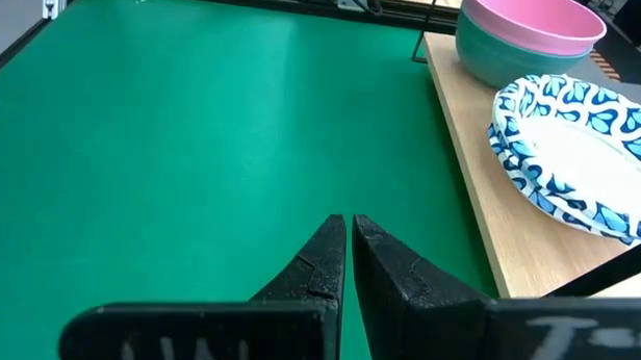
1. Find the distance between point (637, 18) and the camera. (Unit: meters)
2.579 meters
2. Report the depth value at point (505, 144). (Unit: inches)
10.7 inches
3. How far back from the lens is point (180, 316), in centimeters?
3.4 centimeters
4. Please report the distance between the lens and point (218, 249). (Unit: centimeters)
28.6 centimeters
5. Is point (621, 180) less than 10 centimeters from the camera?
no
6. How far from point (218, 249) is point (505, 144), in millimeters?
252 millimeters
